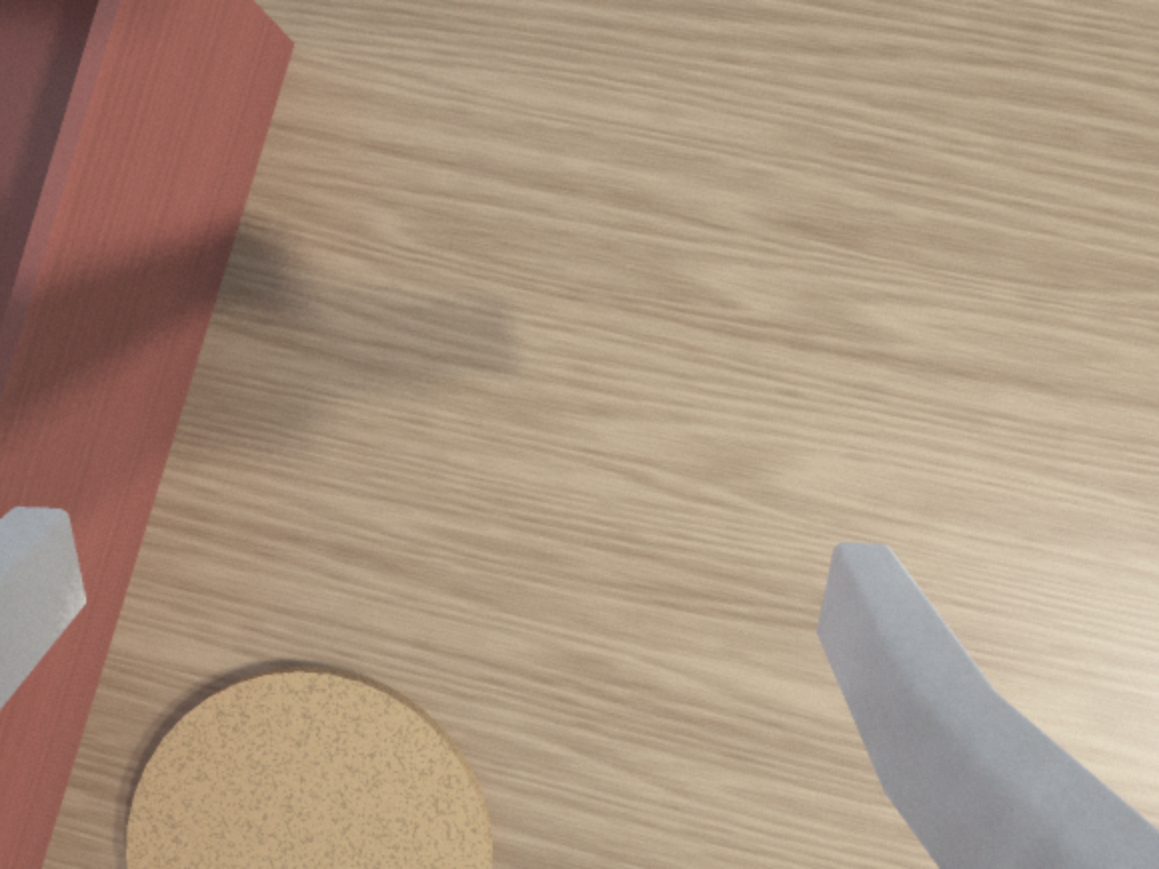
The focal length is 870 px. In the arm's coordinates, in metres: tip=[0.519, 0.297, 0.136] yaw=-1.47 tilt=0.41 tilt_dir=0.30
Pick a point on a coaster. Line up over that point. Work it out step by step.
Coaster: at (309, 781)
Spot straight below the gripper: (523, 488)
Error right in the picture ~ -0.045 m
Error up in the picture ~ -0.069 m
Picture right, in the arm's axes = (cos(yaw), sin(yaw)) = (cos(-1.47), sin(-1.47)) = (0.101, -0.995)
Picture up, in the arm's axes = (-sin(yaw), cos(yaw)) = (0.995, 0.101)
Move = error right * picture right + error up * picture up = -0.045 * (0.101, -0.995) + (-0.069) * (0.995, 0.101) = (-0.073, 0.038) m
Target = tip + move = (0.519, 0.297) + (-0.073, 0.038) = (0.446, 0.335) m
Distance to move = sqrt((-0.073)**2 + 0.038**2) = 0.082 m
Lined up already (within 0.02 m)? 0.082 >= 0.02, so no
